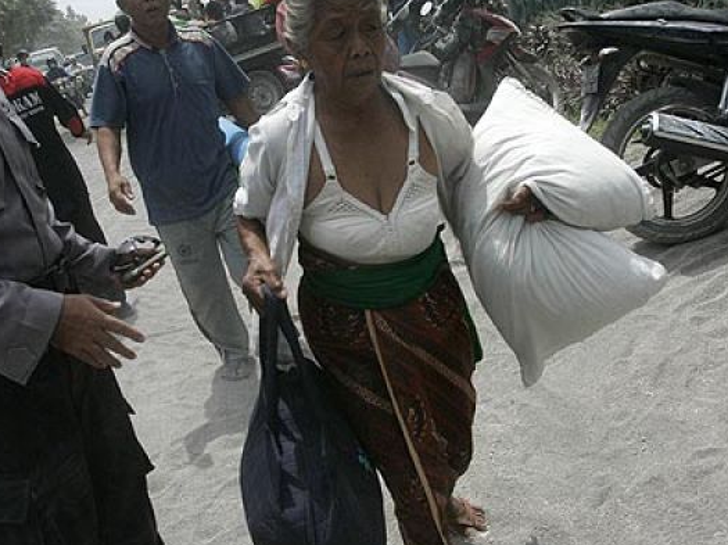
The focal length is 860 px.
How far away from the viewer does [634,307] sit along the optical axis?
2077 millimetres

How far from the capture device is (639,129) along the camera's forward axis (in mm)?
4242

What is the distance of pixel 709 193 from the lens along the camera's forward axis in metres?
4.90

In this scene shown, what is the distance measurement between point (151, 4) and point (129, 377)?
79.2 inches

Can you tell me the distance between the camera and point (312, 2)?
72.7 inches

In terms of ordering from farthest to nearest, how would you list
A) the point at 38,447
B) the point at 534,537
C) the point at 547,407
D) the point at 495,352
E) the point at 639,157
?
the point at 639,157 → the point at 495,352 → the point at 547,407 → the point at 534,537 → the point at 38,447

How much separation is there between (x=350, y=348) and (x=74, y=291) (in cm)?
67

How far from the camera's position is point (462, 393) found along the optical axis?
84.9 inches

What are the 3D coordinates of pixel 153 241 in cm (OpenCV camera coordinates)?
(-52, -7, 209)

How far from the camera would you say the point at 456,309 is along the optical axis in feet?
7.10

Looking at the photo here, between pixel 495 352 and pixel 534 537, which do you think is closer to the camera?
pixel 534 537

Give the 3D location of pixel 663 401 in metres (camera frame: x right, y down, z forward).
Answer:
(1.08, 0.47, 3.11)

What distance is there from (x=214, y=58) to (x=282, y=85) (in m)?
7.61

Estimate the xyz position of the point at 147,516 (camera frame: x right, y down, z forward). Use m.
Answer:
(-0.58, 0.65, 2.25)

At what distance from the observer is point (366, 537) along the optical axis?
190 centimetres

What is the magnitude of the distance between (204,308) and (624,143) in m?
2.19

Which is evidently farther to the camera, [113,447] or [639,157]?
[639,157]

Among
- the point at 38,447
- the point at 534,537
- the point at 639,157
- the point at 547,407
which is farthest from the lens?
the point at 639,157

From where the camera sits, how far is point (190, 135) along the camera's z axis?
382cm

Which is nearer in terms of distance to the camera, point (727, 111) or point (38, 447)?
point (38, 447)

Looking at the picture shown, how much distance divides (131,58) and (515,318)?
2406 mm

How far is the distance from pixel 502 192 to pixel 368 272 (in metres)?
0.37

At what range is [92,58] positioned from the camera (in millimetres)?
26534
